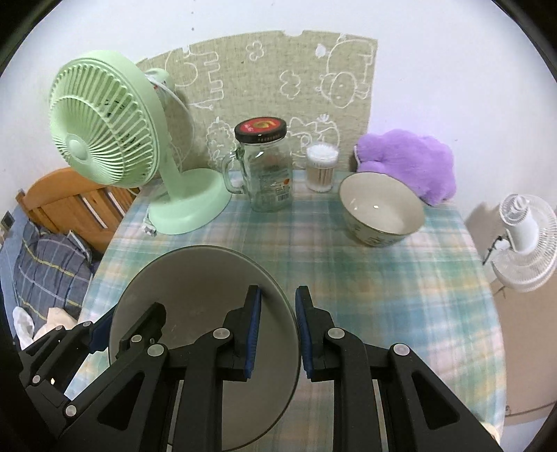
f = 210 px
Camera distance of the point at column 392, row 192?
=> 28.9cm
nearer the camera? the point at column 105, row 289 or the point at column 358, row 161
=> The point at column 105, row 289
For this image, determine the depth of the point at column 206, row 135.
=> 37.9cm
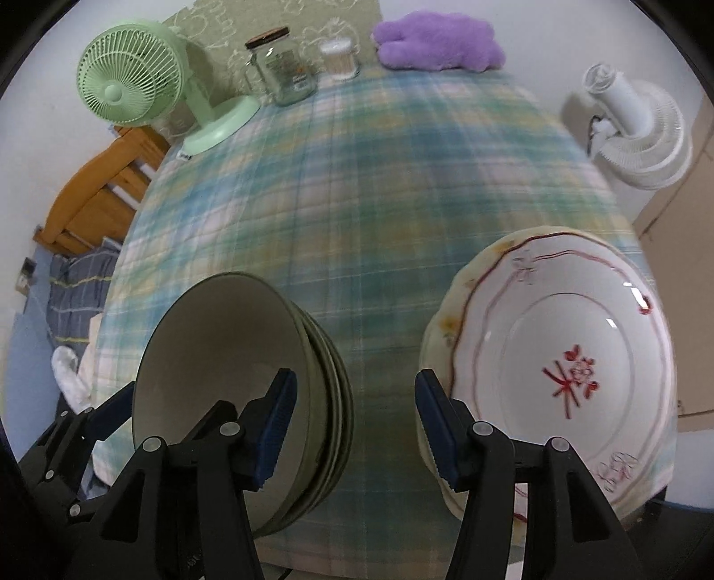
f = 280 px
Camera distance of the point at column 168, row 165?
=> 39.8cm
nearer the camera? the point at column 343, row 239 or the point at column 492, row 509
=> The point at column 492, row 509
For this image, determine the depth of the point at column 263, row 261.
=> 24.3cm
